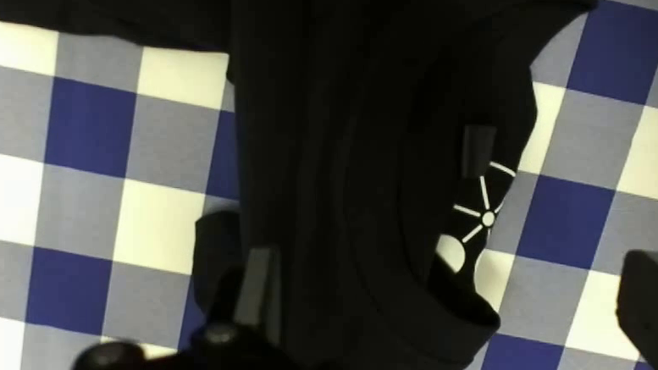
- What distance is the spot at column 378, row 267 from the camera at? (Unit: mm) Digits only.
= 301
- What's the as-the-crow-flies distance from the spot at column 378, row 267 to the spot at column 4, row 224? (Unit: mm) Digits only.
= 190
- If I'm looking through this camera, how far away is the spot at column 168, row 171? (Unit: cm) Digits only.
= 31.0
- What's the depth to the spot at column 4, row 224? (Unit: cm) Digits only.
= 31.5
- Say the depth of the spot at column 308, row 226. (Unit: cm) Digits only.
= 29.5
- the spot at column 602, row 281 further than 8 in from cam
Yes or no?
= Yes
